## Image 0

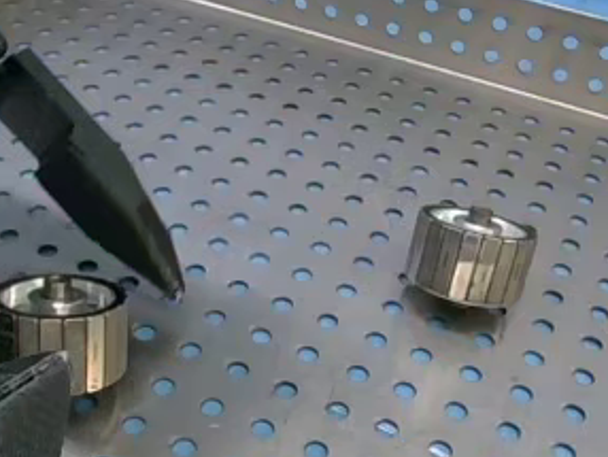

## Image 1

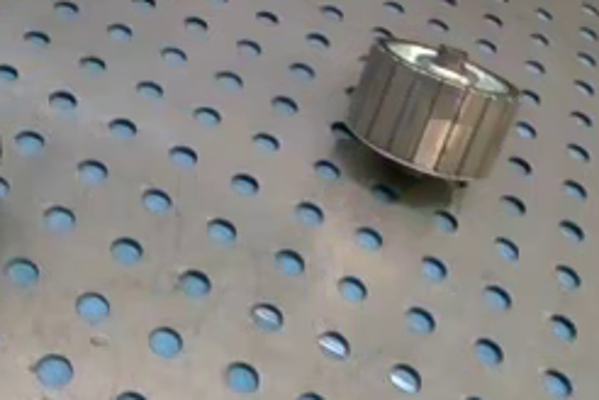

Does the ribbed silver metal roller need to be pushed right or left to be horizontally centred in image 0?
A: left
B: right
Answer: A: left
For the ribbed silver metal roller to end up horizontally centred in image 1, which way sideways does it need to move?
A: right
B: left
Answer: B: left
